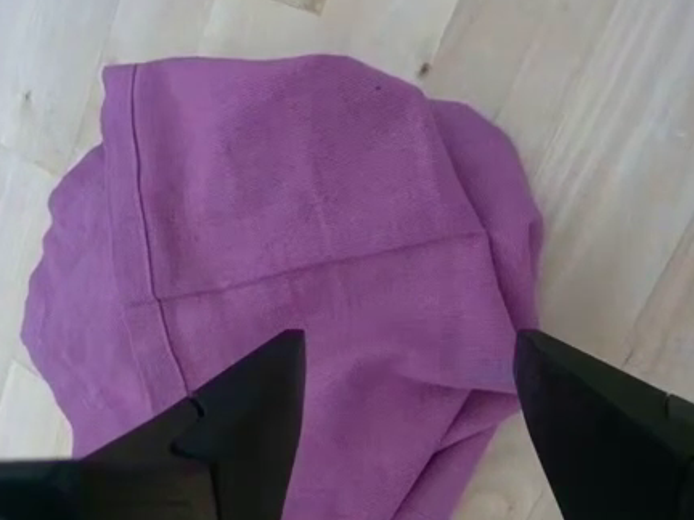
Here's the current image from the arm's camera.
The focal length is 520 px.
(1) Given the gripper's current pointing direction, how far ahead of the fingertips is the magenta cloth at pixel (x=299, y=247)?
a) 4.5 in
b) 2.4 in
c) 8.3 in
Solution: b
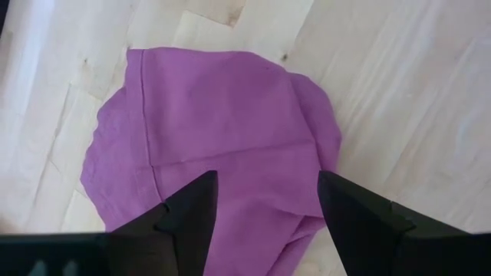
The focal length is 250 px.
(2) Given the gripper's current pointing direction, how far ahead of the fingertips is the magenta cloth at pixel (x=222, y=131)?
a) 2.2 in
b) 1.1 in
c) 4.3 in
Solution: a
